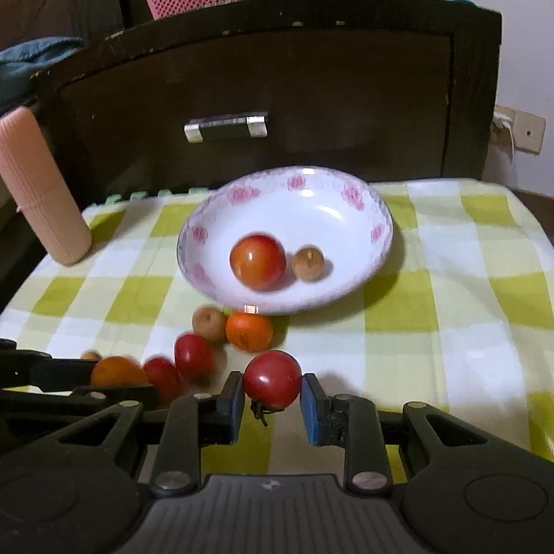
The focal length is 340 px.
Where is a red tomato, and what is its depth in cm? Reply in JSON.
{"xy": [271, 379], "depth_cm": 13.9}
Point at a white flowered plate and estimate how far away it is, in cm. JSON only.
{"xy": [331, 210], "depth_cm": 31.7}
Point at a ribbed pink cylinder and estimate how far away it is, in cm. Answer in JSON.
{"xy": [18, 149], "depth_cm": 23.0}
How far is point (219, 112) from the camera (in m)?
0.318
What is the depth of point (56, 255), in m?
0.331
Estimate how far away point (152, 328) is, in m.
0.273
